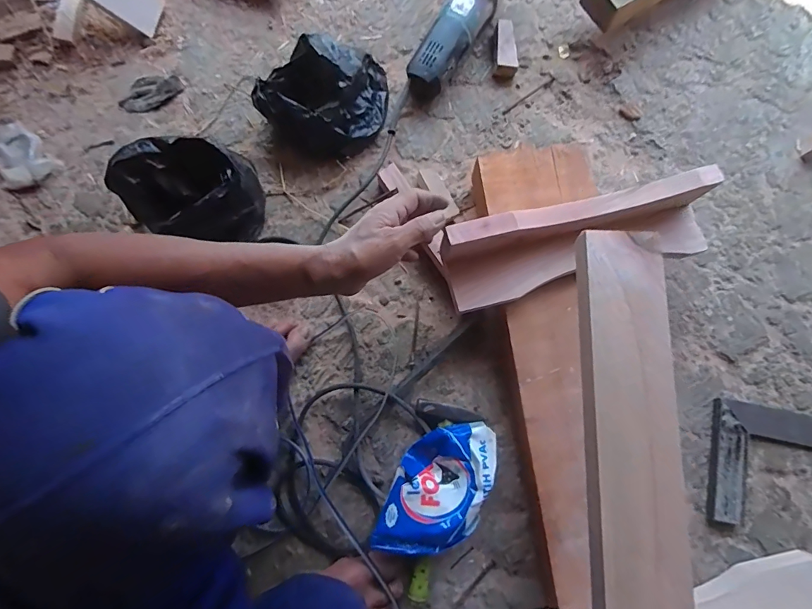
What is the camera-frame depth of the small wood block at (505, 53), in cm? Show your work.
Edges: (507, 19), (505, 79)
True size across the line of sight ≈ 9.5 cm
Size in the image = sqrt((507 - 505)^2 + (79 - 19)^2) = 60 px
Focal length ≈ 420 px
Distance from the camera = focal length * true size / size in the image = 420 * 9.5 / 60 = 66.5 cm
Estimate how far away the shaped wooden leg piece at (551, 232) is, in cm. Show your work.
Edges: (441, 252), (723, 181)
True size across the line of sight ≈ 34.5 cm
Size in the image = sqrt((723 - 441)^2 + (252 - 181)^2) = 291 px
Distance from the camera = focal length * true size / size in the image = 420 * 34.5 / 291 = 49.8 cm
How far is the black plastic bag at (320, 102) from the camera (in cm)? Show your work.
Edges: (296, 43), (382, 128)
True size across the line of sight ≈ 17.5 cm
Size in the image = sqrt((382 - 296)^2 + (128 - 43)^2) = 121 px
Distance from the camera = focal length * true size / size in the image = 420 * 17.5 / 121 = 60.7 cm
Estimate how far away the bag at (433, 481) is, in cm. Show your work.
Edges: (468, 422), (415, 556)
True size across the line of sight ≈ 18.2 cm
Size in the image = sqrt((468 - 415)^2 + (556 - 422)^2) = 144 px
Distance from the camera = focal length * true size / size in the image = 420 * 18.2 / 144 = 53.1 cm
